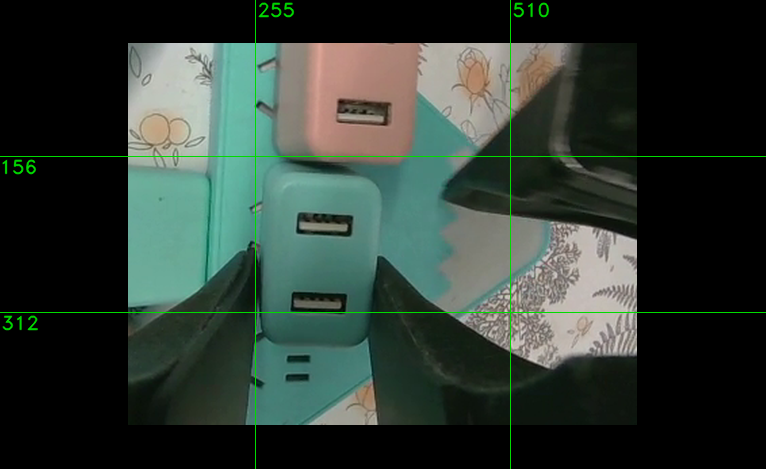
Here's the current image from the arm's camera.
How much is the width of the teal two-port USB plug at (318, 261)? roughly 2.7 centimetres
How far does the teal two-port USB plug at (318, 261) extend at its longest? roughly 4.2 centimetres
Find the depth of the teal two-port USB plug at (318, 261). roughly 12.4 centimetres
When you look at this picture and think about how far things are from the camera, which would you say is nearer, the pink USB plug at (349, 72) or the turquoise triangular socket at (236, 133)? the pink USB plug
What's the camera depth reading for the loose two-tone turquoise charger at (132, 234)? roughly 15.1 centimetres
